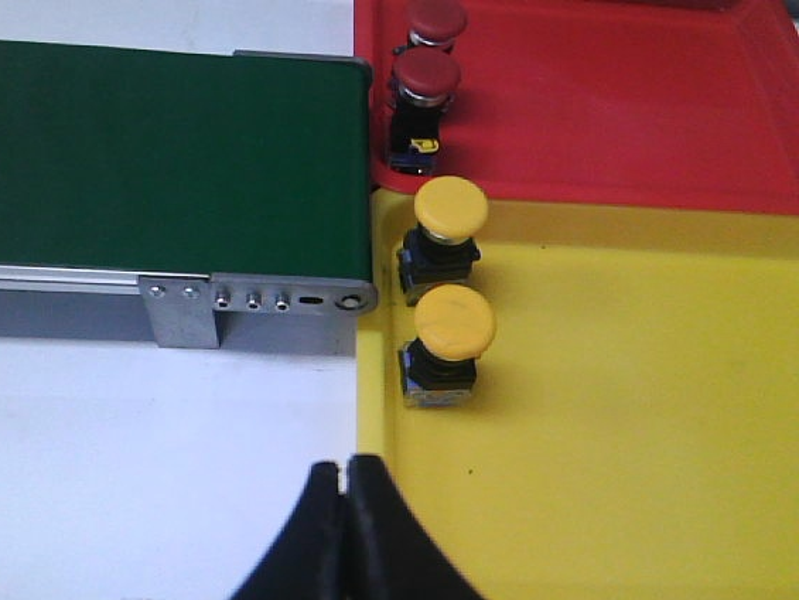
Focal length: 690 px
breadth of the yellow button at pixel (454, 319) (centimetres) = 4
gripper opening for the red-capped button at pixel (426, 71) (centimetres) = 4
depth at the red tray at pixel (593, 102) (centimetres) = 50
